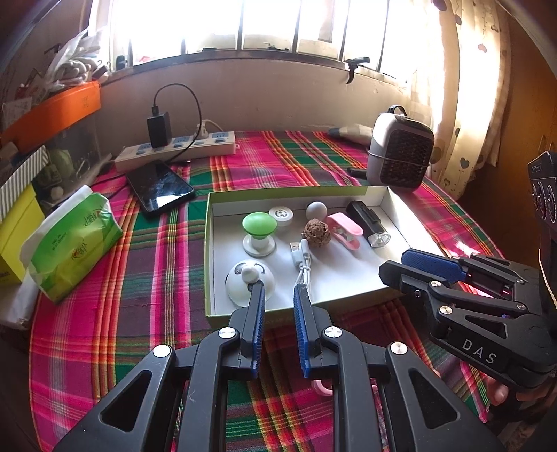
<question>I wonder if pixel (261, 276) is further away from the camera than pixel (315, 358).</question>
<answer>yes</answer>
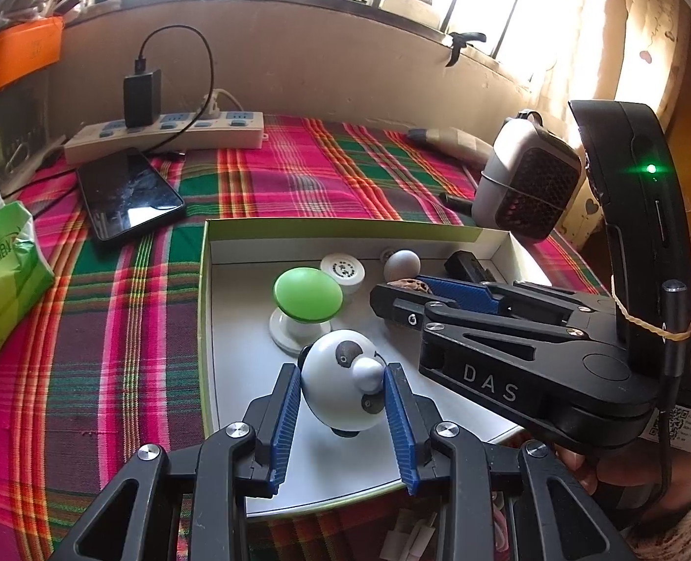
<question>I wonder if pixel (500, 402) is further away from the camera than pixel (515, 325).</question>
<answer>no</answer>
